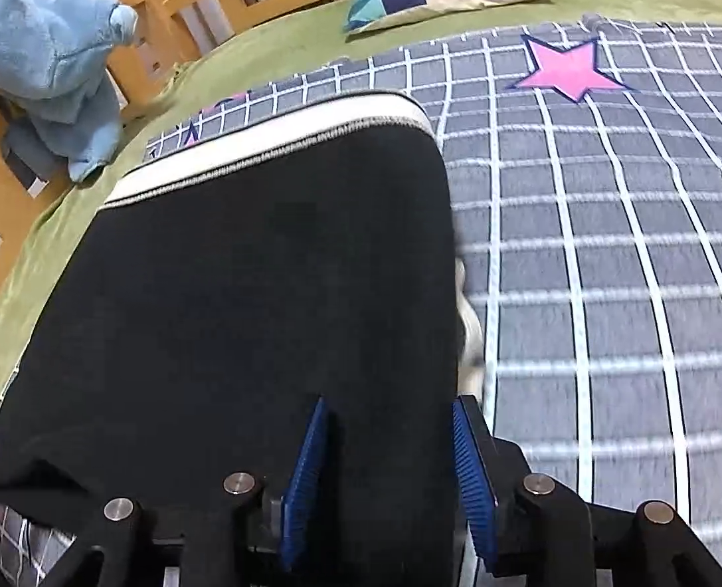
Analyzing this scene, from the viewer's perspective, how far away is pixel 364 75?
0.405 meters

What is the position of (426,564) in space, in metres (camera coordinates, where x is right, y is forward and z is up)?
(0.018, 0.102, -0.080)

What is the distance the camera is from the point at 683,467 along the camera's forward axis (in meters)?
0.112

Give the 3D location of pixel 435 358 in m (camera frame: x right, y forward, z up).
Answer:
(0.025, 0.138, -0.022)

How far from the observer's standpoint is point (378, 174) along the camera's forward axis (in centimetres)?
19.6

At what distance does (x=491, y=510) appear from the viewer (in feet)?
0.231

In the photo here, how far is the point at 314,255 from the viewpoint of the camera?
18.0cm

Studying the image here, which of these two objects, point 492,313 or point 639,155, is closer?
point 492,313

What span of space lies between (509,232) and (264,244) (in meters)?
0.133

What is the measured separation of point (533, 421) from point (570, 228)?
11.4cm

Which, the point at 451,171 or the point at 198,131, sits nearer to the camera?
the point at 451,171

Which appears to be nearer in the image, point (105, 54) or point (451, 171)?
point (451, 171)

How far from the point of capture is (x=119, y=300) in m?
0.208

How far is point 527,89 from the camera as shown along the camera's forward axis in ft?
1.027

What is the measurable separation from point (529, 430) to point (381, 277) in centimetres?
8.6

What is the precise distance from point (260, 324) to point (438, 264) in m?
0.078

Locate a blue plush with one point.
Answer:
(42, 63)

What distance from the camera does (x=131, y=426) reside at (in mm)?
157
